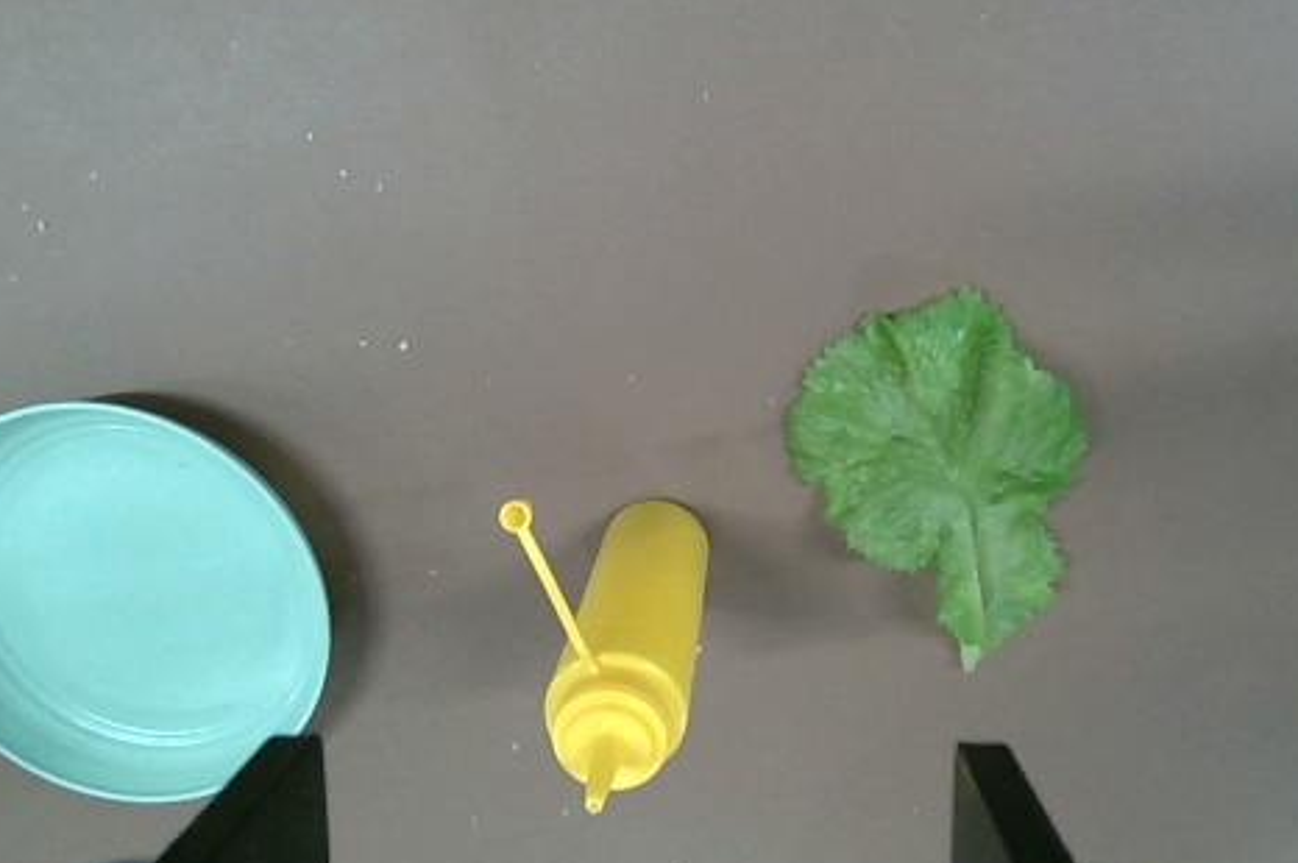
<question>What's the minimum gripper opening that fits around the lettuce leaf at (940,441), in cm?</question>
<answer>14.3 centimetres</answer>
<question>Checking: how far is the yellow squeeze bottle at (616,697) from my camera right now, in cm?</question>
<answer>33.9 centimetres</answer>
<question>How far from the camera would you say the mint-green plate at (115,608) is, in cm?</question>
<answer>50.4 centimetres</answer>
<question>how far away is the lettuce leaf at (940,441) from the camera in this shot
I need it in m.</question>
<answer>0.456 metres</answer>
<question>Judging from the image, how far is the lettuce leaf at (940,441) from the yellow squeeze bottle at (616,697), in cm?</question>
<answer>18.6 centimetres</answer>
